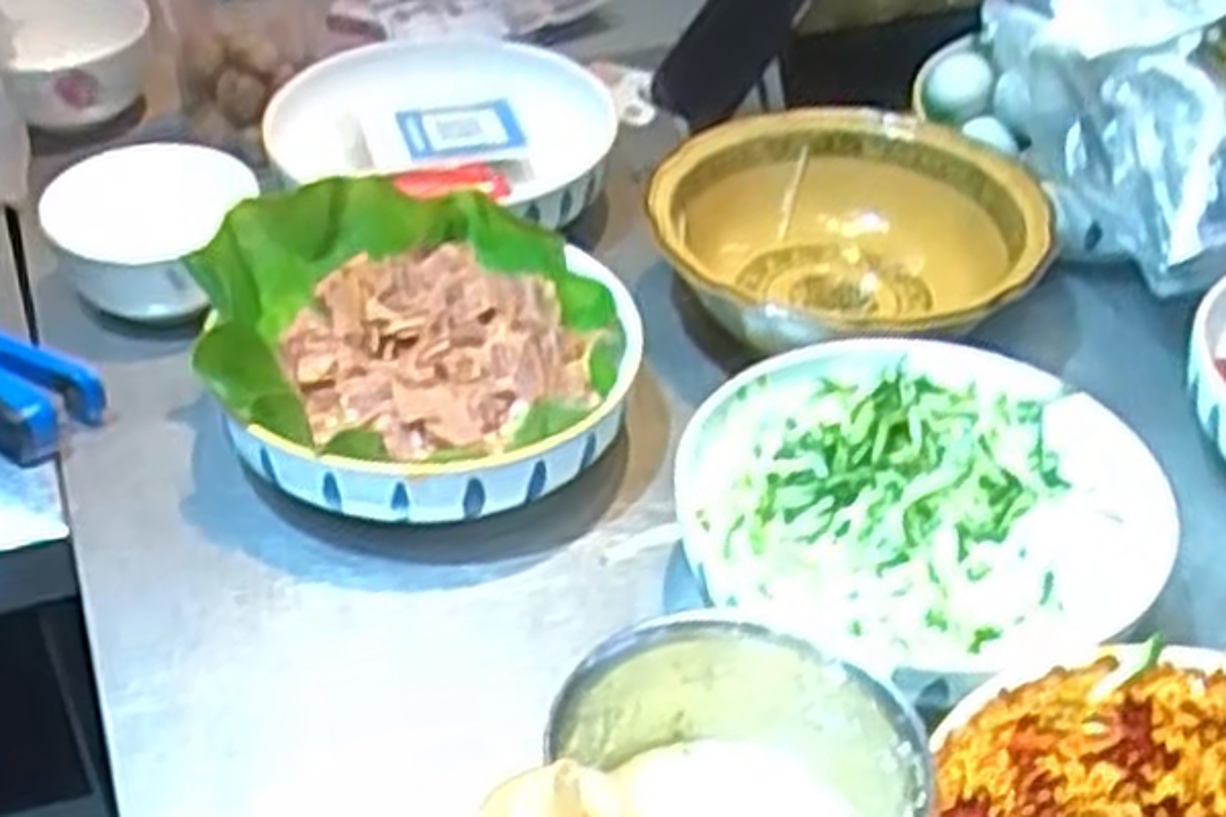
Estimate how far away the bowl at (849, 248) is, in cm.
92.5
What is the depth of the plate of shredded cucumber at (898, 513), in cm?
74.5
